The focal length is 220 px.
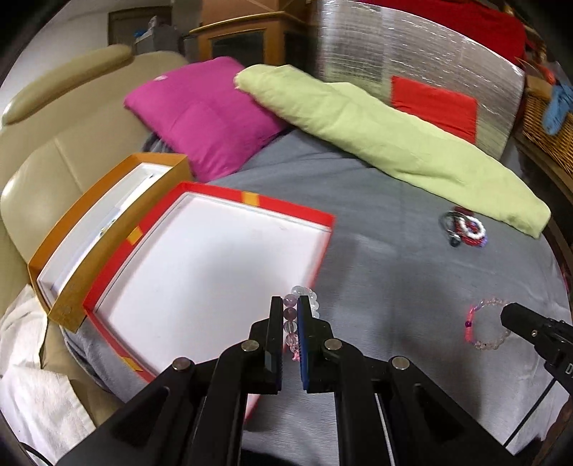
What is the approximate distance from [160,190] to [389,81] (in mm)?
975

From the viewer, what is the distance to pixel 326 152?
46.3cm

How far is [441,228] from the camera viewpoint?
1.047 ft

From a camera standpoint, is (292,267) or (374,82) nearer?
(292,267)

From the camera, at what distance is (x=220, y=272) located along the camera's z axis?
0.828ft

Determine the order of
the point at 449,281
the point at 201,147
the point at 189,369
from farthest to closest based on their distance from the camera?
1. the point at 201,147
2. the point at 449,281
3. the point at 189,369

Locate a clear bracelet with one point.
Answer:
(291, 318)

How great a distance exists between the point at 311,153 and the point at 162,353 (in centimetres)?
46.3

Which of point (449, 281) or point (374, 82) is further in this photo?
point (374, 82)

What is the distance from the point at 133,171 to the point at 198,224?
24.0 cm

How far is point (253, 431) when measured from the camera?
14.6 centimetres

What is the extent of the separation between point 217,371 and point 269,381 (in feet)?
0.061

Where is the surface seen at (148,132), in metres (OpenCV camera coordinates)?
(-0.368, -0.305, 0.447)

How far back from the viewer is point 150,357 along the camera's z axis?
18.6 cm

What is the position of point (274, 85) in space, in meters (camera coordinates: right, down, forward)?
(-0.024, -0.330, 0.366)

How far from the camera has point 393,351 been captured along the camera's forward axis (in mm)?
192

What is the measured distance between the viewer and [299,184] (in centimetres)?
38.1

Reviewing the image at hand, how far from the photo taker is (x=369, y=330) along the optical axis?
0.687 feet
